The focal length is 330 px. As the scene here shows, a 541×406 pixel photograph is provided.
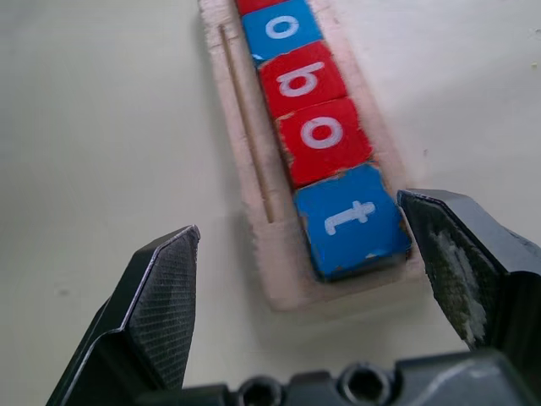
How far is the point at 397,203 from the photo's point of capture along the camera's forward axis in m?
0.109

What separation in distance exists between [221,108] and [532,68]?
137 millimetres

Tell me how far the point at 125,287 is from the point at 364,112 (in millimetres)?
106

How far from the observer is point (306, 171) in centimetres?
11.8

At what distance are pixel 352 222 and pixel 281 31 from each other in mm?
92

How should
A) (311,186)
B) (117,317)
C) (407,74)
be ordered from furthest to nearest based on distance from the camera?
1. (407,74)
2. (311,186)
3. (117,317)

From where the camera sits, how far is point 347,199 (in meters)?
0.112

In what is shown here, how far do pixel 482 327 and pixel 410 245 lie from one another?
41mm

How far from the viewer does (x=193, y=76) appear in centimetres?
15.6

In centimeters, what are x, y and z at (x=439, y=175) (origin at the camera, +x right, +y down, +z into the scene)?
(6.5, -1.1, 12.5)

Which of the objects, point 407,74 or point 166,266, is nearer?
point 166,266

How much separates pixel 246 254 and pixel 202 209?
0.086 feet

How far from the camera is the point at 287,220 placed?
11.9 cm

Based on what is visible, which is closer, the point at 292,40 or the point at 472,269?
the point at 472,269

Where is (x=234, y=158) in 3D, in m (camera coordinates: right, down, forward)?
(-0.012, -0.018, 0.131)

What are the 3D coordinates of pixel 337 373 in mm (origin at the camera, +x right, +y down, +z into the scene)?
(23, 54, 106)

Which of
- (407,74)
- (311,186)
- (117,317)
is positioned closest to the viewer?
(117,317)

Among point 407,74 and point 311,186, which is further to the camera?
point 407,74

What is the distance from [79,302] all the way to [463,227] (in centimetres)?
12.6

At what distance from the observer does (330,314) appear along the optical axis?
4.33 inches

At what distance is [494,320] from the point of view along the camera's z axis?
6.2cm

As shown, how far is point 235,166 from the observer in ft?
0.443

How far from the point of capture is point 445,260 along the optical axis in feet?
0.252
